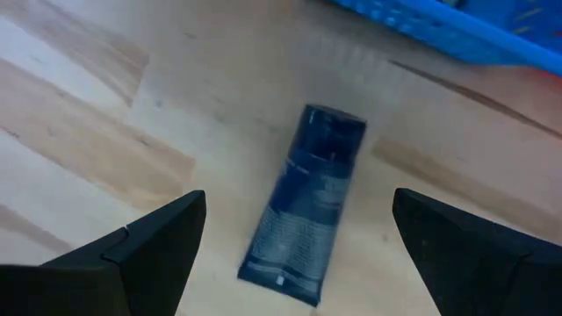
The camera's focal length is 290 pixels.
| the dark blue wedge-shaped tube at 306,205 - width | 3.3 centimeters |
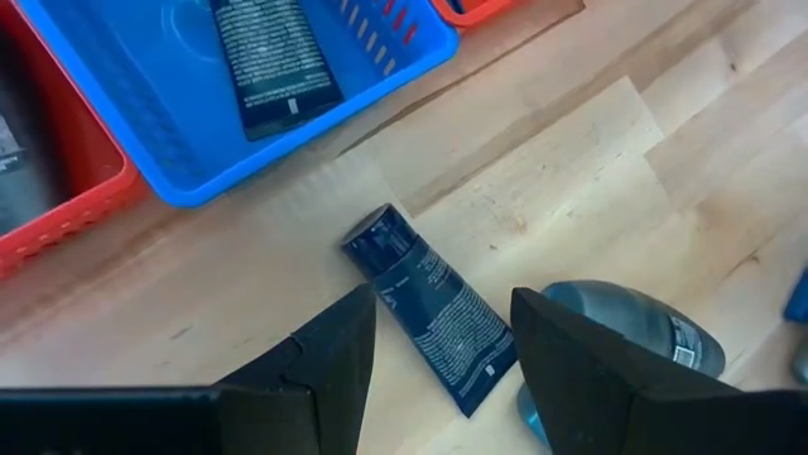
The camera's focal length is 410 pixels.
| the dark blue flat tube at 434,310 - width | 3.5 centimeters |
